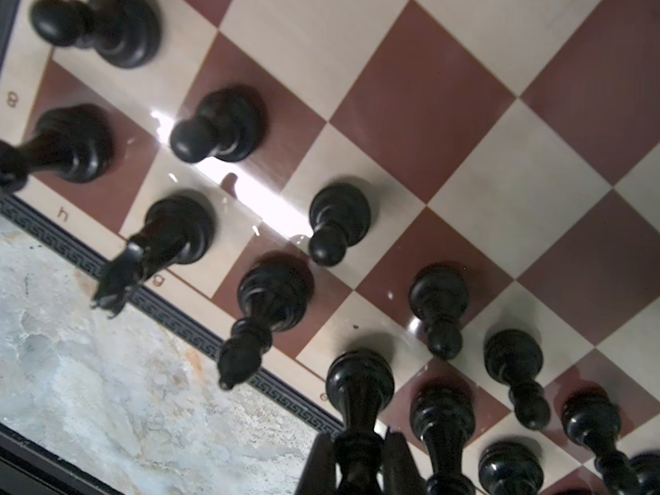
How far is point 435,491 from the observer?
0.097 m

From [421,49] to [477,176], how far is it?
0.030 meters

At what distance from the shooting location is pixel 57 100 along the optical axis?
103mm

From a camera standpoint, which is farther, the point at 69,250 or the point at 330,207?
the point at 69,250

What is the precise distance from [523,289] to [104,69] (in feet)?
0.389

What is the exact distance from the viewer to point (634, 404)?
10.9cm

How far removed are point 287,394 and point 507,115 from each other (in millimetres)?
102

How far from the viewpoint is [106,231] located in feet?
0.381

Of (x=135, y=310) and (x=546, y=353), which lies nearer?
(x=546, y=353)

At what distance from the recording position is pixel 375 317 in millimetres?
112

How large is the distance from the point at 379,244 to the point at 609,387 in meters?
0.078

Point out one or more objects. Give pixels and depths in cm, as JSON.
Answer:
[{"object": "chessboard", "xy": [565, 74], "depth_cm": 7.9}, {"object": "black rook", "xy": [62, 145], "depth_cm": 9.5}, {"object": "black knight", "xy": [169, 234], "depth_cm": 9.6}, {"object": "black bishop", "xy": [269, 298], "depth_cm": 10.2}, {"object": "tall black chessman", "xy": [358, 388], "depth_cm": 10.8}]

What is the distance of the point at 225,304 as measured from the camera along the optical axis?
0.119 meters

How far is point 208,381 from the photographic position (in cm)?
15.6

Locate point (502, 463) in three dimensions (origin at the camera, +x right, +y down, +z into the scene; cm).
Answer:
(5.4, 6.2, 11.8)

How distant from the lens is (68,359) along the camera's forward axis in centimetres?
16.4

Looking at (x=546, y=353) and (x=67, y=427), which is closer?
(x=546, y=353)

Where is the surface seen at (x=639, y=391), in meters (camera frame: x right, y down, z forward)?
(0.090, 0.039, 0.107)
